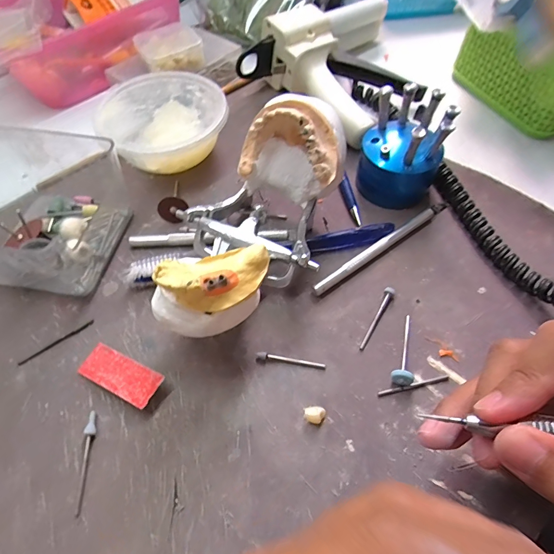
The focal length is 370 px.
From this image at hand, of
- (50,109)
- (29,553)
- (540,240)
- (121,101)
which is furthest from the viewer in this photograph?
(50,109)

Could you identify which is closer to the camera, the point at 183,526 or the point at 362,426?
the point at 183,526

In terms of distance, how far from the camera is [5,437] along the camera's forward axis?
20.8 cm

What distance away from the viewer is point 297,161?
0.256 meters

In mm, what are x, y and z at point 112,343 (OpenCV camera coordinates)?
(-104, 42, 237)

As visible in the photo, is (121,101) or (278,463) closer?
(278,463)

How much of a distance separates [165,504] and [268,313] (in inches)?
4.69

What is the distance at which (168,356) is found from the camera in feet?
0.760

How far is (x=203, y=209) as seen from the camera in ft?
0.830

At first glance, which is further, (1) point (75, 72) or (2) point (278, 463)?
(1) point (75, 72)

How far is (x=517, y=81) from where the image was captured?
12.91 inches

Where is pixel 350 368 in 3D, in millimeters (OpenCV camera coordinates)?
(45, 56, 226)

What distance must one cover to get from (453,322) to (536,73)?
0.772 feet

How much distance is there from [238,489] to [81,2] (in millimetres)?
453

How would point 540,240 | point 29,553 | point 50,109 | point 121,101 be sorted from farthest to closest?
1. point 50,109
2. point 121,101
3. point 540,240
4. point 29,553

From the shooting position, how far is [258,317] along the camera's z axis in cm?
24.4

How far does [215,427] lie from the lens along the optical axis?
209mm

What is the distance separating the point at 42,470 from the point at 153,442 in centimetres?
5.9

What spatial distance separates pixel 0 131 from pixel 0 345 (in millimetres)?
147

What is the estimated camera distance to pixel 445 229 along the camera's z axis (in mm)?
285

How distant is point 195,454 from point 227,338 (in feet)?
0.225

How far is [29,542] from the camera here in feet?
0.600

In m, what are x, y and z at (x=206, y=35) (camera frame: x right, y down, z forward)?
(-0.076, -0.260, 0.401)
